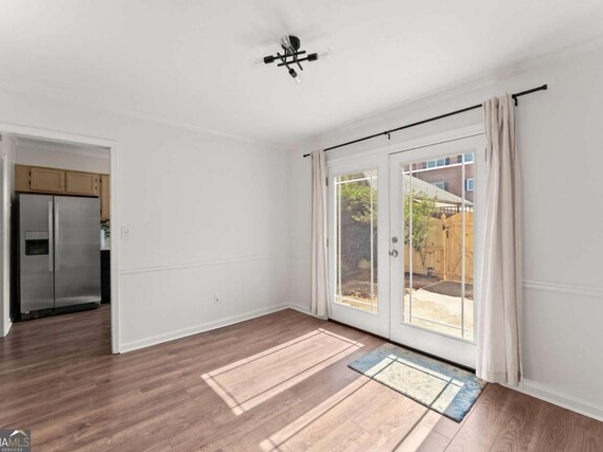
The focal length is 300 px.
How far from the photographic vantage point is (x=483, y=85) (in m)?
2.52

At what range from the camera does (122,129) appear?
313 cm

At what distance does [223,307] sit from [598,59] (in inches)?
166

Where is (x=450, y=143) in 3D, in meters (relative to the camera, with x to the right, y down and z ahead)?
(1.39, -0.77, 2.78)

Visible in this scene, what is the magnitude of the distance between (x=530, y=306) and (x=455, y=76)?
1.94 metres

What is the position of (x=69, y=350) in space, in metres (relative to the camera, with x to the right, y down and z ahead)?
(-2.43, 1.31, 3.12)

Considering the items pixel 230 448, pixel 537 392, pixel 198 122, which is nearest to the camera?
pixel 230 448

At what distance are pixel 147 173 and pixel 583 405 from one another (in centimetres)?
427

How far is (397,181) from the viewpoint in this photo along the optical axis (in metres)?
3.21

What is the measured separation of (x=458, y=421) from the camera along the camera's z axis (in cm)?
198

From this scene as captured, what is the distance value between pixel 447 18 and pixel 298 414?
9.02 feet

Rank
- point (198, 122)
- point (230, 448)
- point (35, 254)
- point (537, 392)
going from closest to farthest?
point (230, 448), point (537, 392), point (198, 122), point (35, 254)

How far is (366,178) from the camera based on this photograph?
3591 mm

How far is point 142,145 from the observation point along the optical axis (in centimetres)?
326

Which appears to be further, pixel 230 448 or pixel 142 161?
pixel 142 161

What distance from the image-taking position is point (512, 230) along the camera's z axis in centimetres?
231

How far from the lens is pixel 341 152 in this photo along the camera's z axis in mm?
3827

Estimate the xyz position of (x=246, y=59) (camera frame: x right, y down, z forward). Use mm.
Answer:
(-412, -1242, 2225)

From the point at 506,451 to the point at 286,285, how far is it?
3.26m

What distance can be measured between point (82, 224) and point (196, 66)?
3702mm

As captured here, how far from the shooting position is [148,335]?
3.30 metres

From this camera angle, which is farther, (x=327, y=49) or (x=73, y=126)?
(x=73, y=126)

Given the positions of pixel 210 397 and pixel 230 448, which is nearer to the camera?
pixel 230 448
